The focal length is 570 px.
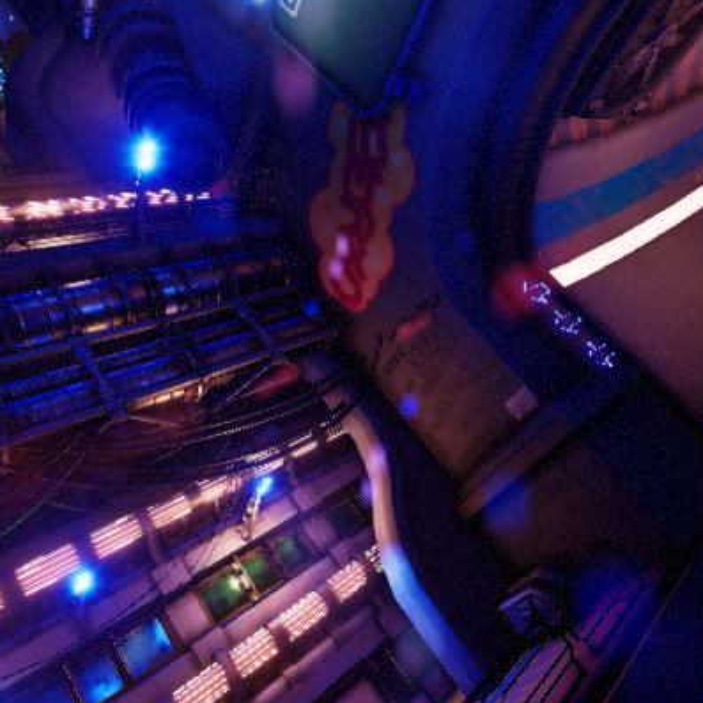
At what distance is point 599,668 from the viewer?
10.4m

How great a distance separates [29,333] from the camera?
14372 mm

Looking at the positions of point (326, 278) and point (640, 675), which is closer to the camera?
point (640, 675)

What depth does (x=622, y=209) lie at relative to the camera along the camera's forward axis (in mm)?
23994

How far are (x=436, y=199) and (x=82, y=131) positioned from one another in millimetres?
25369

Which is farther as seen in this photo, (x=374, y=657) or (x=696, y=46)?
(x=696, y=46)

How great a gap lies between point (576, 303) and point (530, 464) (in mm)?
6430

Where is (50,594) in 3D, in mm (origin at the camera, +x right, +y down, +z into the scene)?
(-7809, 6307, 14768)

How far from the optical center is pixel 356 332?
19608 mm

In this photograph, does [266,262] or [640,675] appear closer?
[640,675]

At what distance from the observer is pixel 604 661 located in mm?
10536

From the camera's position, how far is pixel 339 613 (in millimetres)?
17558

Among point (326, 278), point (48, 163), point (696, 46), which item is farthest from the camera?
point (48, 163)

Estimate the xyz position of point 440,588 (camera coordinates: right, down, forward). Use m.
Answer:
(2.44, 6.50, 15.51)

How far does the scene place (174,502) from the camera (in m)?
16.9

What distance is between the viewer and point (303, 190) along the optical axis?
19550mm

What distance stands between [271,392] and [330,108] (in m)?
10.4

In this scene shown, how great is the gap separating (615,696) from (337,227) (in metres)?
14.5

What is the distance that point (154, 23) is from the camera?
64.9ft

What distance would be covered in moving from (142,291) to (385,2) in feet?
33.2

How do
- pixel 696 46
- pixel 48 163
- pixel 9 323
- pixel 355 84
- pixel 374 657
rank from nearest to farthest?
pixel 9 323
pixel 355 84
pixel 374 657
pixel 696 46
pixel 48 163

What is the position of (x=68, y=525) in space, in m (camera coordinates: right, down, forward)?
(-7.92, 4.86, 15.91)

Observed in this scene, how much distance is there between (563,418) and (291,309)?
10246mm
